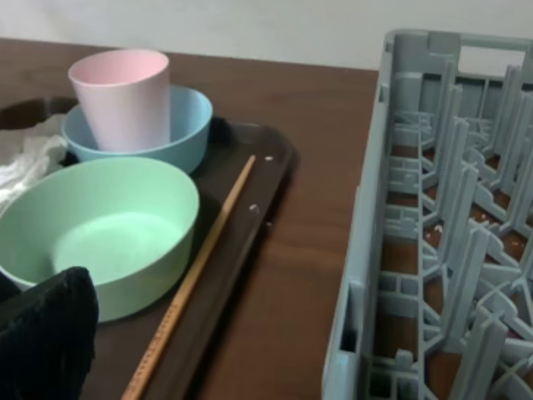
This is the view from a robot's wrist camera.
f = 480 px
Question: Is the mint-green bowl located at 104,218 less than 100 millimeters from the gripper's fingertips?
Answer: No.

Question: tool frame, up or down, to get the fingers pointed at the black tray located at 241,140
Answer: In the end effector's frame, pointing straight at the black tray located at 241,140 requires the gripper to move down.

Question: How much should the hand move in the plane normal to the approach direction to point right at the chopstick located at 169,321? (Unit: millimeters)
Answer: The sideways and vertical offset from the gripper's axis to the chopstick located at 169,321 is 88 millimeters to the left and 141 millimeters down.

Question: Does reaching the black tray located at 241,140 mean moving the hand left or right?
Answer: Aligning the TCP with the black tray located at 241,140 requires a shift to the left.

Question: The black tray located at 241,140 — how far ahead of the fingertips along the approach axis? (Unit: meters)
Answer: Along where the gripper points, the separation between its tips and the black tray located at 241,140 is 0.33 meters.

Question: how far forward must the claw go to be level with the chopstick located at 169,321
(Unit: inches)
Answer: To be level with the chopstick located at 169,321, the gripper must still advance 5 inches.

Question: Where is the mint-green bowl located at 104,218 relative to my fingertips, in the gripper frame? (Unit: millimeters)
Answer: In the end effector's own frame, reaching the mint-green bowl located at 104,218 takes a move of 155 millimeters to the left, 125 millimeters down and 210 millimeters forward.

